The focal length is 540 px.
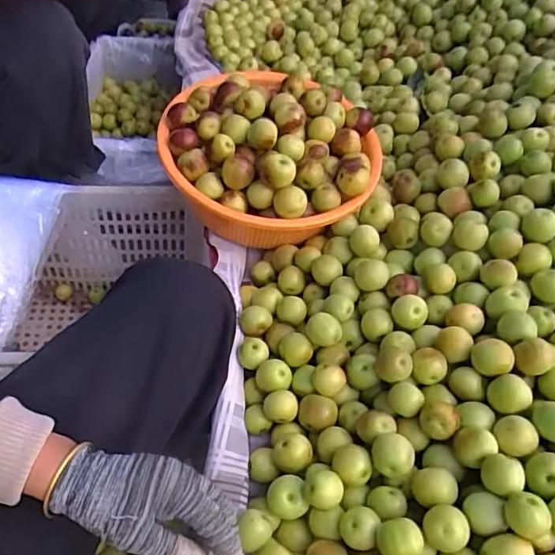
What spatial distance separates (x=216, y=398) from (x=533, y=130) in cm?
48.4

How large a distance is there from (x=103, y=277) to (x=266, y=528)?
28.97 inches

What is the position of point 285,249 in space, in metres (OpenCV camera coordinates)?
(0.009, -0.034, 0.664)

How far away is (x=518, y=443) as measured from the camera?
0.448 m

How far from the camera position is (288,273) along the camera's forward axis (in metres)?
0.619

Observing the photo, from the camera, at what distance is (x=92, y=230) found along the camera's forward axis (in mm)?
949

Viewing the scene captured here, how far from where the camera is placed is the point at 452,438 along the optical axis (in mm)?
468

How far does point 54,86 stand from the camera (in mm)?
824

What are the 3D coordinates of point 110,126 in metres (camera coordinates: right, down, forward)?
(-0.372, -0.335, 1.189)

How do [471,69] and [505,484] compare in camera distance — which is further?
[471,69]

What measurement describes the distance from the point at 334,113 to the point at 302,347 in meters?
0.296

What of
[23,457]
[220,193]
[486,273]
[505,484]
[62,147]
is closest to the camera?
[23,457]

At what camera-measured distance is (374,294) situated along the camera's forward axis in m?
0.578

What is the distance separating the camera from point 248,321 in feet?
1.881

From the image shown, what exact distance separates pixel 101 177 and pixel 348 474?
803 millimetres

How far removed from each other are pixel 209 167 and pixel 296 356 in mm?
242

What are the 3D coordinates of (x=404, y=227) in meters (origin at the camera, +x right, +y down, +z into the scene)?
(0.139, -0.055, 0.612)

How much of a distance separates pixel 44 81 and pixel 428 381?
0.699 meters

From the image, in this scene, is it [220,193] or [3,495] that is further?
[220,193]

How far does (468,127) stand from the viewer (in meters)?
0.737

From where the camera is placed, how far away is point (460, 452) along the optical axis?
0.449 metres

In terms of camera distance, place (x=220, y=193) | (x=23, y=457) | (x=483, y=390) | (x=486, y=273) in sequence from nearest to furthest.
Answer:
(x=23, y=457) → (x=483, y=390) → (x=486, y=273) → (x=220, y=193)

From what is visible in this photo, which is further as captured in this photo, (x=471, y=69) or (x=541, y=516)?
(x=471, y=69)
